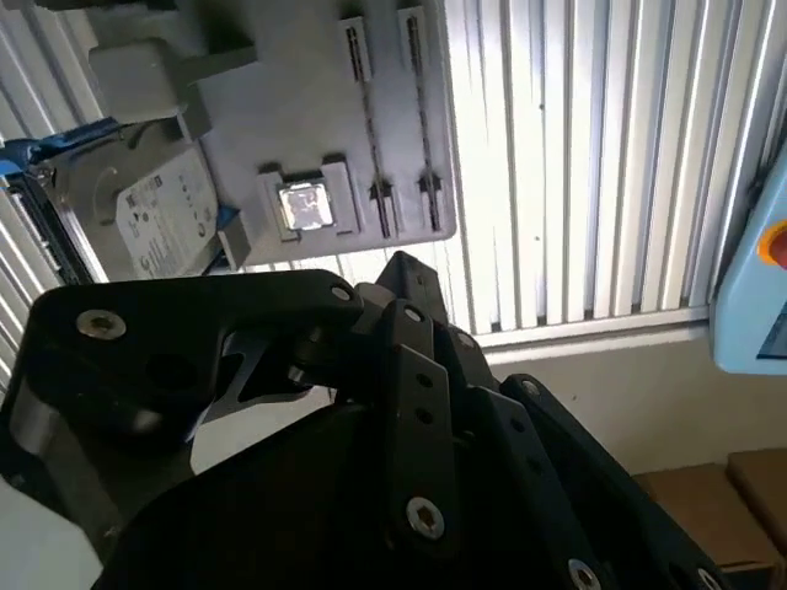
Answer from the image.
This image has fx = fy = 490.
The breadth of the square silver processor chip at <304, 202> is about 1.4 inches.
